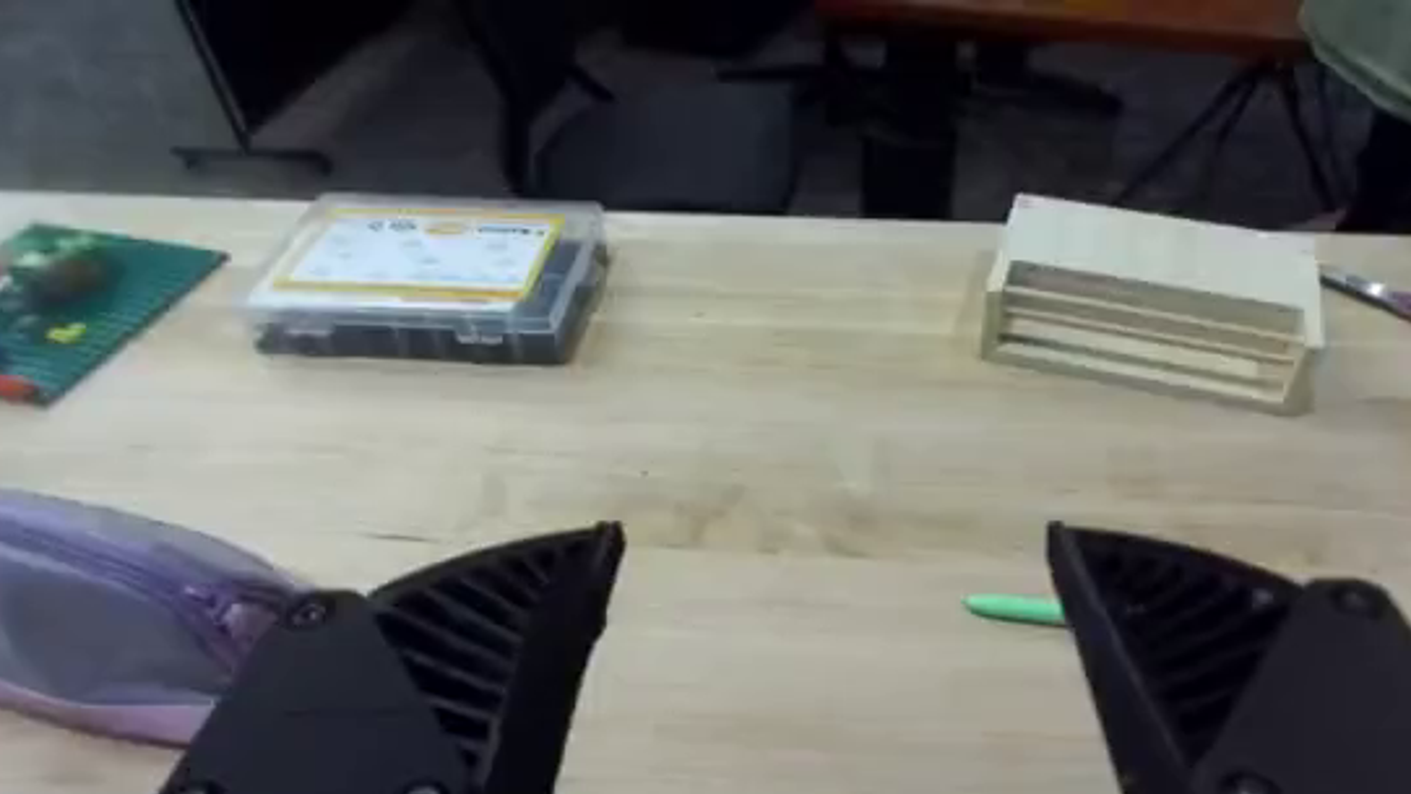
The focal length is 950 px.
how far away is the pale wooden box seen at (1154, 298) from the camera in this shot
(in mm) Approx. 550 mm
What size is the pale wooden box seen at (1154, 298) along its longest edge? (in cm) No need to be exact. Approx. 18 cm
